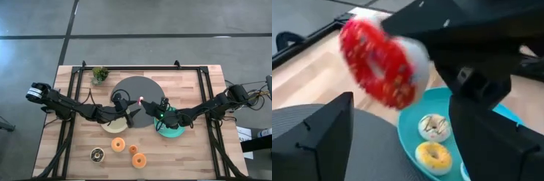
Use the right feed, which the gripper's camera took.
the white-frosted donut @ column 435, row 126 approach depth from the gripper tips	21.0 centimeters
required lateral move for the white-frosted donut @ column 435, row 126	Right
